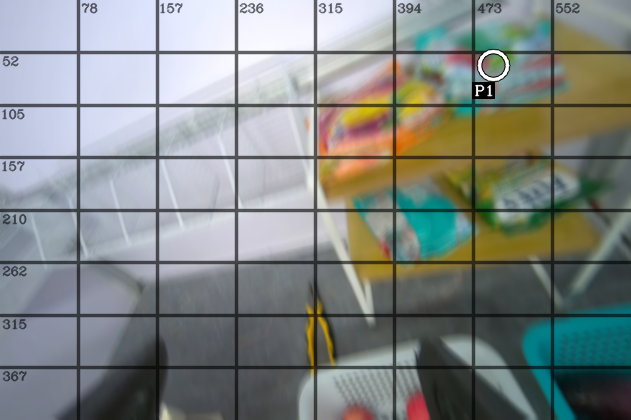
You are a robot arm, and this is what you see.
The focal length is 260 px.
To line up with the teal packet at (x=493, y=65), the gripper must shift right.
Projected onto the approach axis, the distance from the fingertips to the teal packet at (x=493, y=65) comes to 0.202 meters.
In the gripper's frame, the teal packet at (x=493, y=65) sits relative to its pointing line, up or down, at 0.084 meters up.
